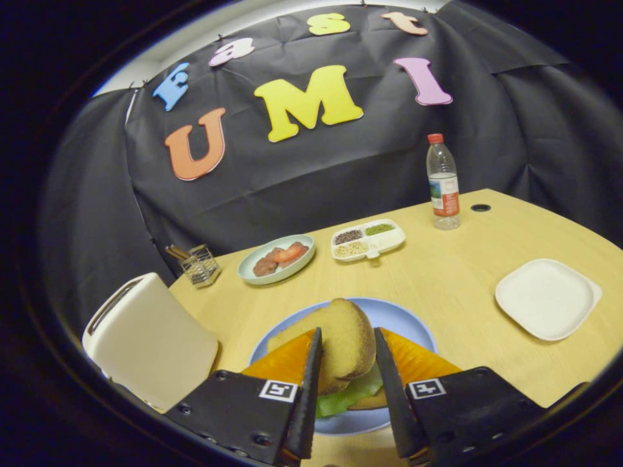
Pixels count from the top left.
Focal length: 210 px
| range to the wooden table @ [451, 279] | 0.24 m |
| the pale green dish @ [250, 267] z-depth | 0.51 m |
| the spot at [418, 355] observed depth | 0.08 m |
| range the pale green dish @ [250, 267] to the spot at [203, 263] | 0.15 m |
